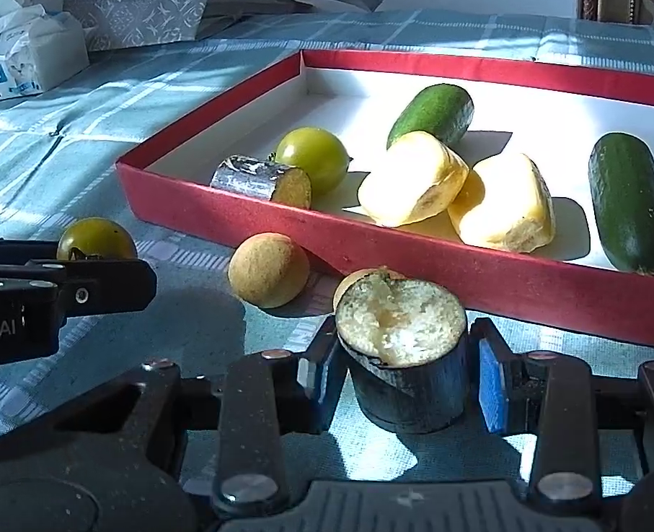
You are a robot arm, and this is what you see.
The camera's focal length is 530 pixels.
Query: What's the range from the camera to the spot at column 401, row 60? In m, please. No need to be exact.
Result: 0.34
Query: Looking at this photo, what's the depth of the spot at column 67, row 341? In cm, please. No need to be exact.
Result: 21
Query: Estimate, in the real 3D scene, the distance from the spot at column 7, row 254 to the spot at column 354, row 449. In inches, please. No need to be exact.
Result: 6
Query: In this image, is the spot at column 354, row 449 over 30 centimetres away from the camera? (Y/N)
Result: N
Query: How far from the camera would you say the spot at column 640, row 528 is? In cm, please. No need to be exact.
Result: 5
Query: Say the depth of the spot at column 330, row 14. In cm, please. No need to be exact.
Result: 60
